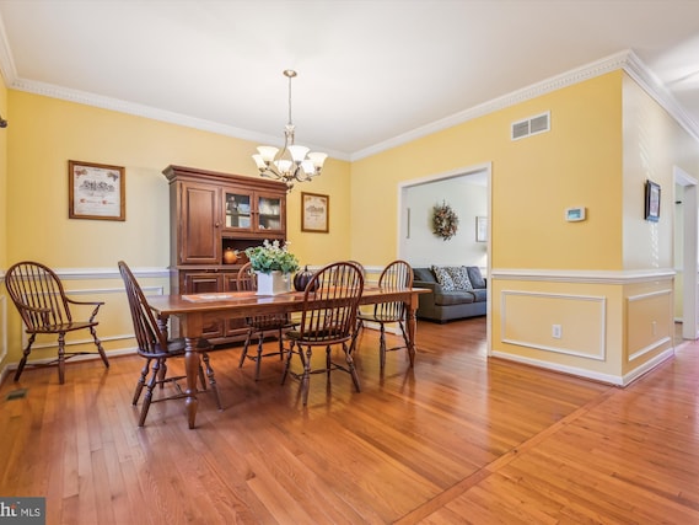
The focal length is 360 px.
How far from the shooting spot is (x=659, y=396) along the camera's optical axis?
2.67 meters

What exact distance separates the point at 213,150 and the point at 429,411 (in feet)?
12.3

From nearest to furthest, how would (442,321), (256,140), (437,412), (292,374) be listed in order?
(437,412)
(292,374)
(256,140)
(442,321)

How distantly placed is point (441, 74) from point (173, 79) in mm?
2385

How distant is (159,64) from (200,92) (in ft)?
1.74

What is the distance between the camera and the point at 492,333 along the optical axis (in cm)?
372

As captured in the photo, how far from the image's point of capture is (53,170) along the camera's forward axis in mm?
3478

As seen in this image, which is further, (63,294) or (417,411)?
(63,294)

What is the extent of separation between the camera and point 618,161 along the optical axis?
286 cm

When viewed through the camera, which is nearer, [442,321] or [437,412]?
[437,412]

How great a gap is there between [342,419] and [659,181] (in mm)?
3690

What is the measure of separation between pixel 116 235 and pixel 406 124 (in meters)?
3.44

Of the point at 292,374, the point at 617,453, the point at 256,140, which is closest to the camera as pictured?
the point at 617,453

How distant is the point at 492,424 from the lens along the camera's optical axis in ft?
7.21

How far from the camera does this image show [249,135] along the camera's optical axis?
462cm

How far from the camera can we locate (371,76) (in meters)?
3.21

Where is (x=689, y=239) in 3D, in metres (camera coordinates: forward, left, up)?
(4.50, -4.27, 0.29)

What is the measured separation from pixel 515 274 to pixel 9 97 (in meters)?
4.92

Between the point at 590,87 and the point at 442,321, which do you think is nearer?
the point at 590,87

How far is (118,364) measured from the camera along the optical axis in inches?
137

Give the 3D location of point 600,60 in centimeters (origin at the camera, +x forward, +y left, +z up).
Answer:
(289, -201, 162)

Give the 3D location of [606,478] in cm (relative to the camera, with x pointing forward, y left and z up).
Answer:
(166, -119, -100)

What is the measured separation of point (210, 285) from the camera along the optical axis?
3.96m
